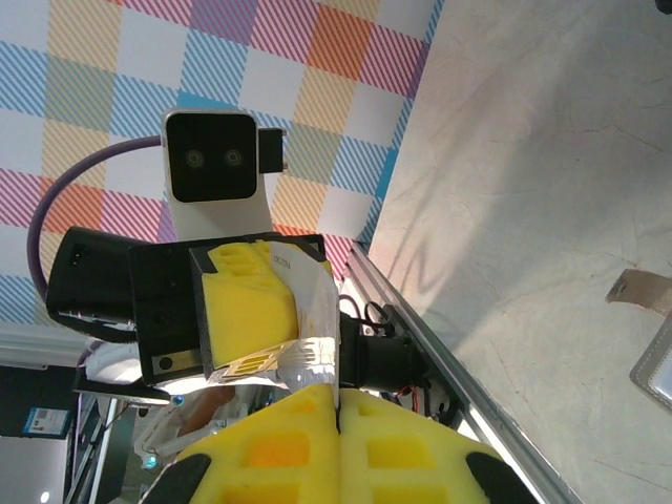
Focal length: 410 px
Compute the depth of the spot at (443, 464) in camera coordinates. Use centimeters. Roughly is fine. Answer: 6 cm, roughly.
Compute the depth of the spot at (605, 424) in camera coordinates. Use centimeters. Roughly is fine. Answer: 26 cm, roughly.
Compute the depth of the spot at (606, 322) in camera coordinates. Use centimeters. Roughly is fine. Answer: 27 cm, roughly.
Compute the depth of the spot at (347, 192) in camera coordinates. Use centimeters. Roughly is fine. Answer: 73 cm, roughly.
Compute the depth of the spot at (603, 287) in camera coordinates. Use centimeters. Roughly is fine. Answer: 28 cm, roughly.
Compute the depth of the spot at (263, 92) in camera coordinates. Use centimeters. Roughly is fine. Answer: 64 cm, roughly.
